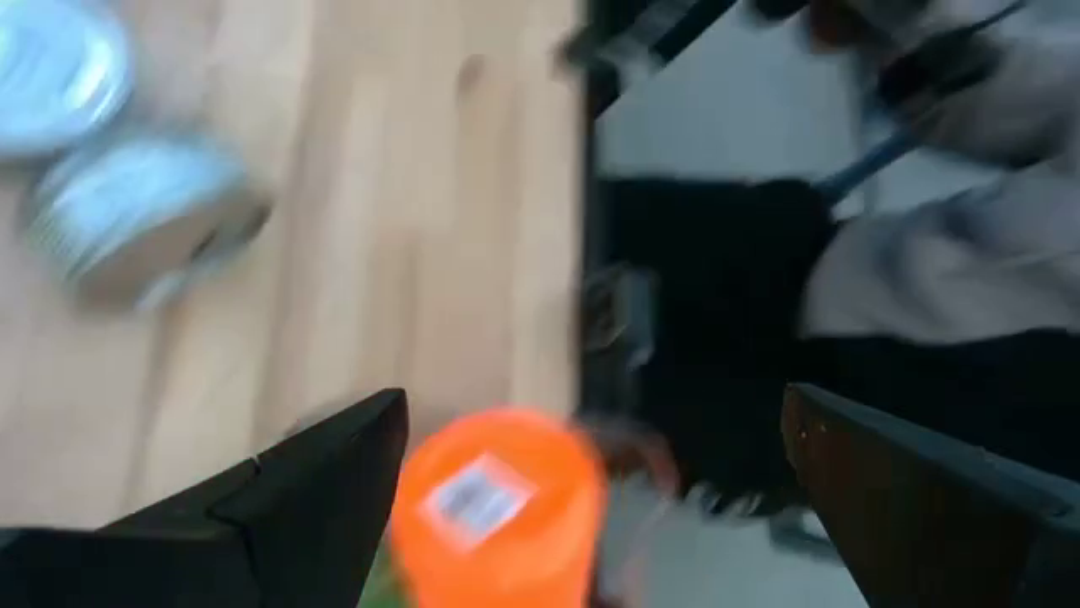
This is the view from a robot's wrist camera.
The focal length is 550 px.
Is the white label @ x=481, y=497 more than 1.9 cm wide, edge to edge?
yes

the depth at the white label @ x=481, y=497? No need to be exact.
24 cm

